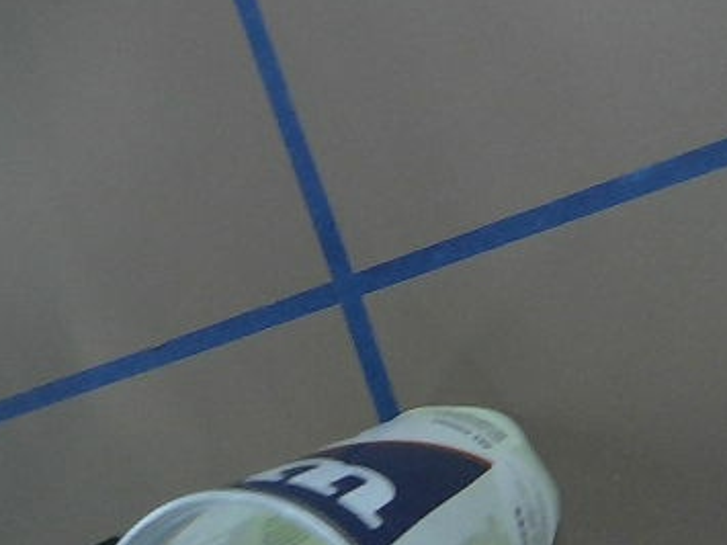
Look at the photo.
| depth to the spot at pixel <420, 357> | 405 mm |
| the spot at pixel <218, 105> ↔ the spot at pixel <23, 408> distance | 179 mm |
| the spot at pixel <469, 459> depth from viewpoint | 321 mm |
| measured distance the spot at pixel <400, 183> to the spot at pixel <420, 357> | 74 mm |
| the spot at pixel <469, 459> / the spot at pixel <345, 359> distance | 104 mm |
| the spot at pixel <23, 408> camera distance | 458 mm |
| depth at the spot at pixel <218, 105> | 423 mm |
